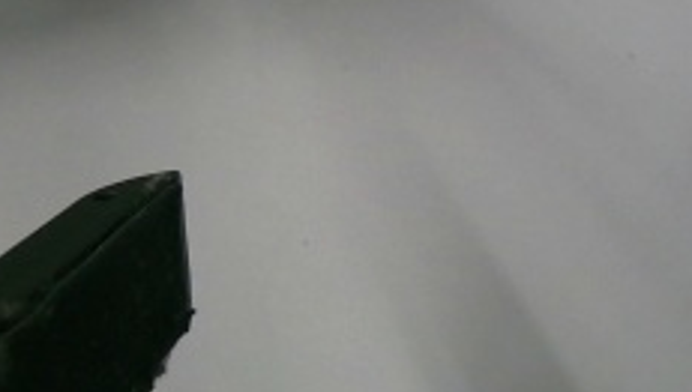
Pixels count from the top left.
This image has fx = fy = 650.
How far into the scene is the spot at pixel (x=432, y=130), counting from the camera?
I'd say 222 millimetres.
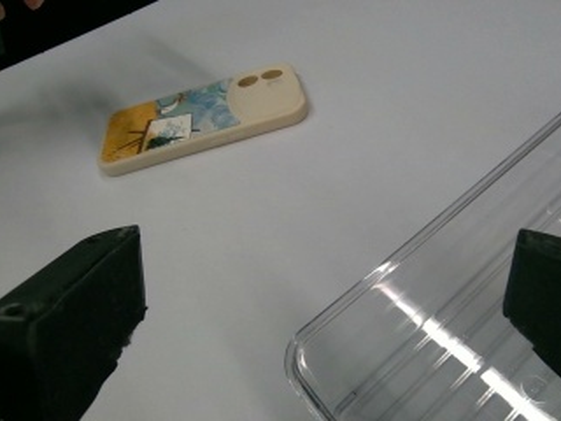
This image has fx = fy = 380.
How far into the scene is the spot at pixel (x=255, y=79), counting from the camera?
I'd say 324 millimetres.
